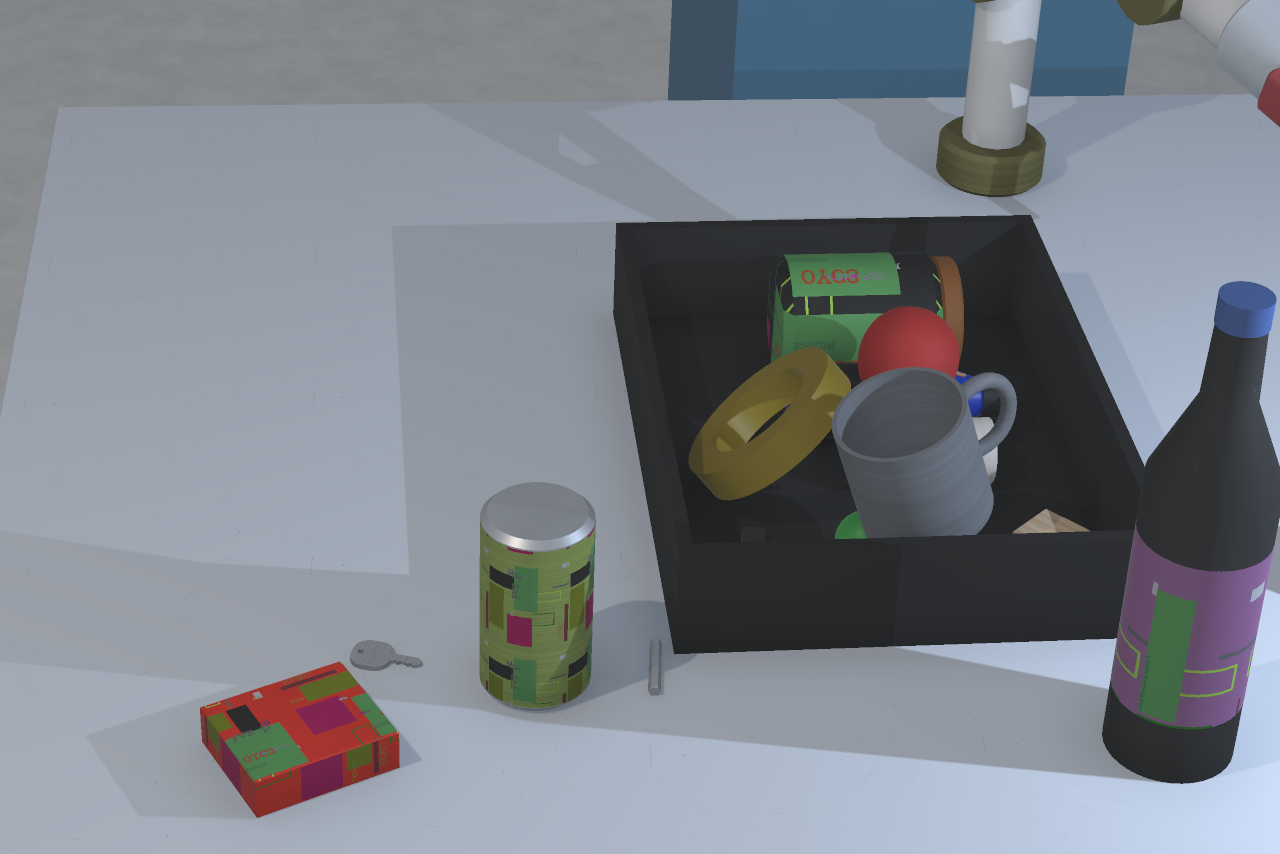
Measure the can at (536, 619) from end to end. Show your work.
Physical size: about 13.3 cm
Edge pixels: (536, 709), (538, 482)
Size in the image = sqrt((538 - 536)^2 + (709 - 482)^2) = 227 px
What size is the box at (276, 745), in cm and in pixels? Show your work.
Physical size: about 9.4 cm
Edge pixels: (220, 765), (379, 709)
Size in the image = sqrt((379 - 220)^2 + (765 - 709)^2) = 169 px
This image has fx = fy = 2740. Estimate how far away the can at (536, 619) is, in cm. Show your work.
Depth = focal length * physical size / size in the image = 2740 * 13.3 / 227 = 160.5 cm
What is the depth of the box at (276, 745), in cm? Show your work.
Depth = focal length * physical size / size in the image = 2740 * 9.4 / 169 = 152.4 cm
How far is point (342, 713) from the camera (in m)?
1.55
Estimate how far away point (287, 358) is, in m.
1.92
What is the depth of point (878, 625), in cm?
165.3
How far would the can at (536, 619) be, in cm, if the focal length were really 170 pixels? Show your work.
Depth = focal length * physical size / size in the image = 170 * 13.3 / 227 = 10.0 cm
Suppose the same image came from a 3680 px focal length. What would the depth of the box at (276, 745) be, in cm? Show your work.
Depth = focal length * physical size / size in the image = 3680 * 9.4 / 169 = 204.7 cm
